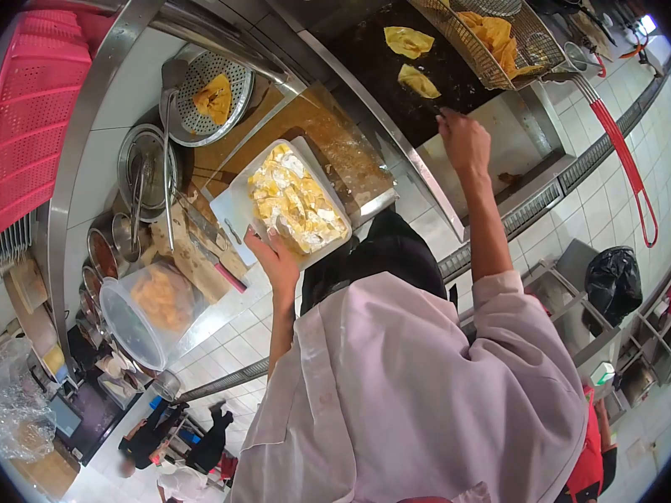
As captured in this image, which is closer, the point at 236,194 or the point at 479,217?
the point at 479,217

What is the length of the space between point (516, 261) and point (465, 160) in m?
1.352

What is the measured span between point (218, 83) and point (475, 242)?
595 millimetres

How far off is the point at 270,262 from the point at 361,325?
0.277 m

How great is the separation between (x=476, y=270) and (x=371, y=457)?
34.0 cm

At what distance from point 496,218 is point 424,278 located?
187 mm

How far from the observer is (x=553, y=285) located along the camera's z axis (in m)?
1.178

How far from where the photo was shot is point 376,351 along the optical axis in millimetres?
250

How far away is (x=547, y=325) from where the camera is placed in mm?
226

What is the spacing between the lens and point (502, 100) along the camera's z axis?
1.512ft

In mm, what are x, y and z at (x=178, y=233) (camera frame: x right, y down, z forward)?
(-448, -51, 636)

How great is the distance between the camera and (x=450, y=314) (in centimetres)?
35.8

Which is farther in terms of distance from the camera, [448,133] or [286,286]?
[286,286]

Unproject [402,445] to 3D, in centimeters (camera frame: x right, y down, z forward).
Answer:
(5.3, 15.1, 15.3)

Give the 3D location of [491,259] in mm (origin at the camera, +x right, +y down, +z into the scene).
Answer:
(252, 13, 363)

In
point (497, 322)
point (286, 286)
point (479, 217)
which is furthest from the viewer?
point (286, 286)

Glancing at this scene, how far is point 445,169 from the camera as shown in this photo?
0.548 metres

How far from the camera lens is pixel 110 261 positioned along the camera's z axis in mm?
670

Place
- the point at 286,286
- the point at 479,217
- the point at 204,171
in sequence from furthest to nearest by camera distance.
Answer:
the point at 204,171 → the point at 286,286 → the point at 479,217

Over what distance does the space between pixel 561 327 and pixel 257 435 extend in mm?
1487

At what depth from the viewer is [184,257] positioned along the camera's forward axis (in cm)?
65.2

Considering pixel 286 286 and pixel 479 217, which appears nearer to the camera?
pixel 479 217

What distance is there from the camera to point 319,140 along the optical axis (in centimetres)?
50.0
